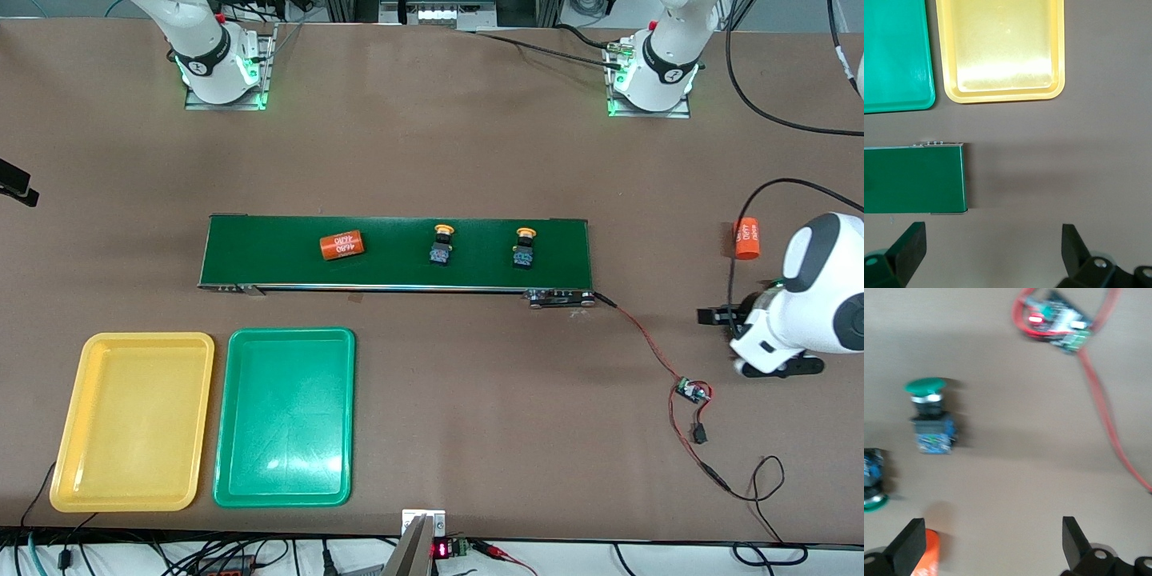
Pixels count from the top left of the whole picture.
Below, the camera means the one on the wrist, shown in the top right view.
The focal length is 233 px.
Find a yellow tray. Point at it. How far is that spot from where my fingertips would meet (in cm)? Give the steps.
Where the fingertips would meet: at (996, 229), depth ≈ 16.4 cm
Yellow tray: at (1001, 48), depth ≈ 51.7 cm
Forward = object depth − fingertip depth = 51.7 − 16.4 = 35.3 cm
Right of the fingertips ≈ -1.2 cm
Down from the fingertips ≈ -27.6 cm
Total distance = √(forward² + right² + down²) = √(35.3² + (-1.2)² + (-27.6)²) = 44.8 cm
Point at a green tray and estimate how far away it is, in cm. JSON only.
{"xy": [875, 54], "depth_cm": 52.7}
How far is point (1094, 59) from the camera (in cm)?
51.4
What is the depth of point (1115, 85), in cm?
52.3
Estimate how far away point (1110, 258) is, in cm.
59.9
